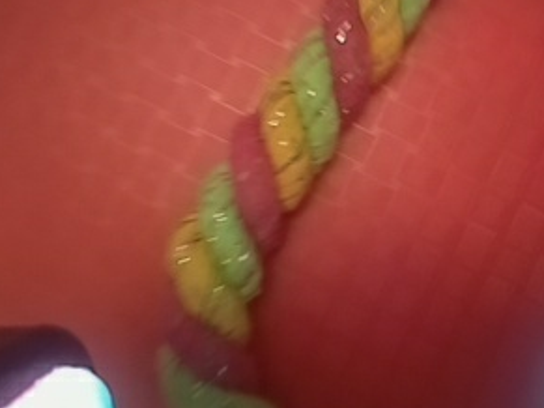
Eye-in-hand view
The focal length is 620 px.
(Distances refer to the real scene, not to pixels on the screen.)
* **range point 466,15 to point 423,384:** 8cm.
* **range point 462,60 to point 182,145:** 6cm.
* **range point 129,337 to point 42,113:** 5cm.
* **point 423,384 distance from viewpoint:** 13cm.
